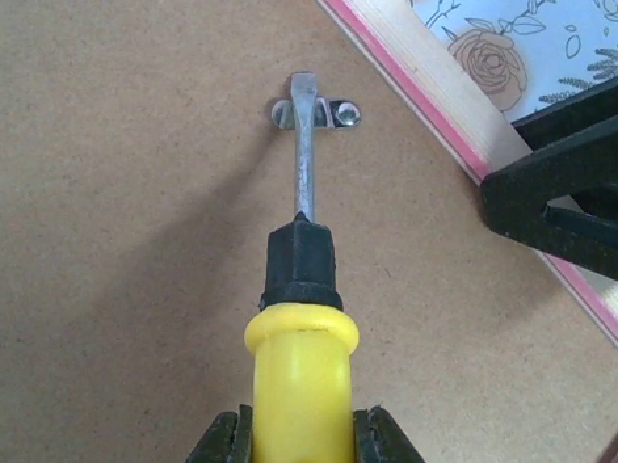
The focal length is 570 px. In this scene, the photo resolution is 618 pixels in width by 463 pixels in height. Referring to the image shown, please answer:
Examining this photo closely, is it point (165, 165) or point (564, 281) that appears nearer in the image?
point (165, 165)

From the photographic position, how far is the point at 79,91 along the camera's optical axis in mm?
123

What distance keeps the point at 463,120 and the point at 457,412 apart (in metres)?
0.072

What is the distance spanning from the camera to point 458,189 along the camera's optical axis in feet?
0.489

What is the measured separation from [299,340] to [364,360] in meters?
0.049

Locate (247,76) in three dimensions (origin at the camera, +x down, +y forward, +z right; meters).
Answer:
(-0.037, 0.135, -0.015)

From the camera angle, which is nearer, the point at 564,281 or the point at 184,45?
the point at 184,45

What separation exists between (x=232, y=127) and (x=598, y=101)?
85 millimetres

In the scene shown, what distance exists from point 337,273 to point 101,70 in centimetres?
7.1

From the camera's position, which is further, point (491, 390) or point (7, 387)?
point (491, 390)

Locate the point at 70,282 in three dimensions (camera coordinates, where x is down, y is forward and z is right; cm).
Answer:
(1.1, 11.6, -5.0)

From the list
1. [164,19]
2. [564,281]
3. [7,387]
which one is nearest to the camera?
[7,387]

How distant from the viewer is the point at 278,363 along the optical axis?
88mm

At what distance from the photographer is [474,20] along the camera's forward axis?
0.173 metres

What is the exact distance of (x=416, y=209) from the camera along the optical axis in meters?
0.144

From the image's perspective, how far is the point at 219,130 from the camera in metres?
0.131

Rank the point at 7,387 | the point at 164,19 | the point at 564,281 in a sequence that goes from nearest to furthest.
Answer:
the point at 7,387 → the point at 164,19 → the point at 564,281

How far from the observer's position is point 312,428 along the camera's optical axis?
0.082m

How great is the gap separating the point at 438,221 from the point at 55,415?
0.099 meters

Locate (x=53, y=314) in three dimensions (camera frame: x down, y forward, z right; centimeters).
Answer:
(1.7, 11.4, -5.3)

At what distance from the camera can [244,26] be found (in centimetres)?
13.7

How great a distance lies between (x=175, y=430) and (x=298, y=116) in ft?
0.244

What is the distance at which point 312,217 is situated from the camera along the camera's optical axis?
0.366ft
